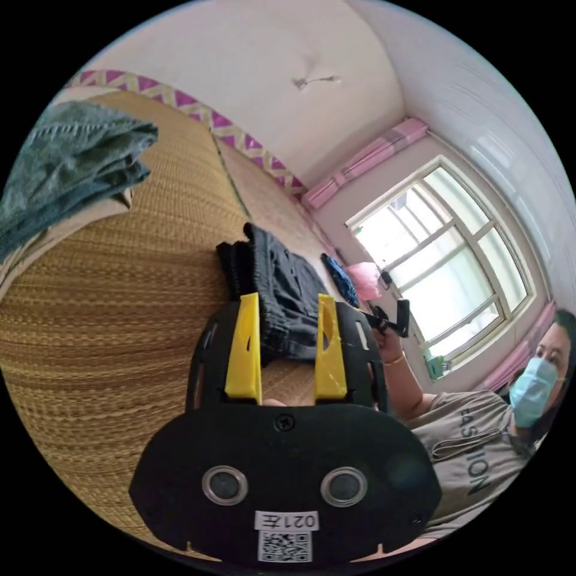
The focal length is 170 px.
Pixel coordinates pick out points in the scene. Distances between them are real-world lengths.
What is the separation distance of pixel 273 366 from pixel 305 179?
292.7 centimetres

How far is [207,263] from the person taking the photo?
1.046 ft

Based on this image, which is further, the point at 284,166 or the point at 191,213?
the point at 284,166

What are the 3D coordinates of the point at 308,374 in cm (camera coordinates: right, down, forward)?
(4.5, 19.8, 38.3)

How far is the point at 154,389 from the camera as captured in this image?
0.138m

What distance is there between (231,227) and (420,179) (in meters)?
3.060

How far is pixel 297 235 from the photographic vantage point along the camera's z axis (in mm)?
1084

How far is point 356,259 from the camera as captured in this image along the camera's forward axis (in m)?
2.301

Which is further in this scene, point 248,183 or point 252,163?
point 252,163

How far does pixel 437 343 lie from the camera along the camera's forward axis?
5.801 feet

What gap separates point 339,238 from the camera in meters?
2.418

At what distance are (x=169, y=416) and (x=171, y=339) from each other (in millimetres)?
99

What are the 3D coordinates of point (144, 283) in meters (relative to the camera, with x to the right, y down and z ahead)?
(-0.211, -0.014, 0.193)

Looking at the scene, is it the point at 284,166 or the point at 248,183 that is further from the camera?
the point at 284,166

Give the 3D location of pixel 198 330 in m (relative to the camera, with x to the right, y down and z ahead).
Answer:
(-0.137, 0.056, 0.230)

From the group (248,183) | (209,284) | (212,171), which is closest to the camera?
(209,284)

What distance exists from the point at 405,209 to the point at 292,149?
1.899 m

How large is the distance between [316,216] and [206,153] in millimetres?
2165

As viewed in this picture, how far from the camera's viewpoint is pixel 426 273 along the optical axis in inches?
75.00

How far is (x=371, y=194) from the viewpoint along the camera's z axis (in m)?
2.126

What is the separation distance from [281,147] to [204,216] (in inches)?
88.44

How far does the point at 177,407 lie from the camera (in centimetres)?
14.7

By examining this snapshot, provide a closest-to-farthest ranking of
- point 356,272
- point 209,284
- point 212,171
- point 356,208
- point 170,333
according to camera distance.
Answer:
1. point 170,333
2. point 209,284
3. point 212,171
4. point 356,272
5. point 356,208
